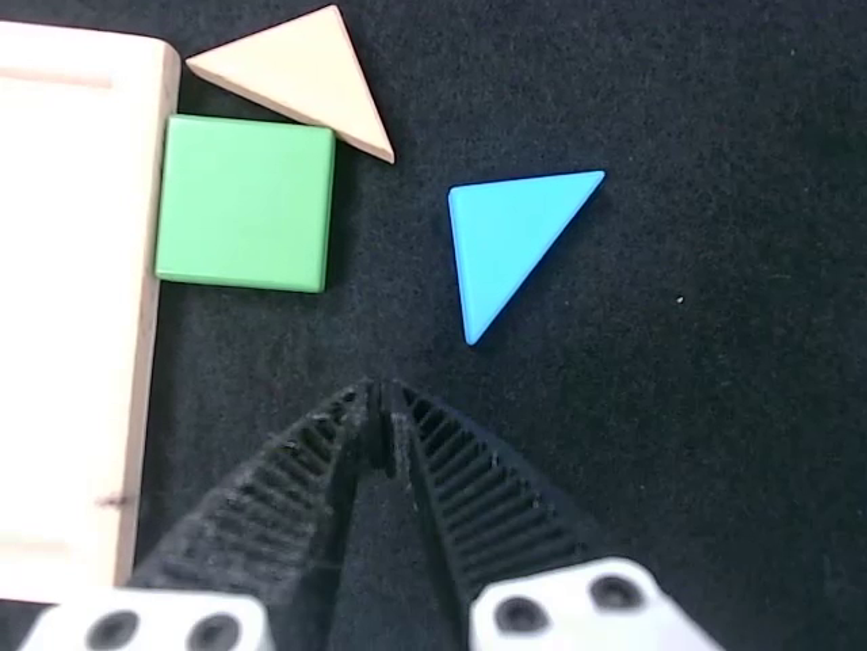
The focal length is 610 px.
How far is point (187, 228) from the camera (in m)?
0.135
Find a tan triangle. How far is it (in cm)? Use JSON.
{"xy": [301, 76], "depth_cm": 13.7}
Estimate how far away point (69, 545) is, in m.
0.137
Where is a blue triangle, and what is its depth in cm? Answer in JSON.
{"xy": [515, 244], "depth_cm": 13.5}
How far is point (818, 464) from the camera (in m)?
0.144
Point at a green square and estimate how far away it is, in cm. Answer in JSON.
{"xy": [244, 204], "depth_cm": 13.5}
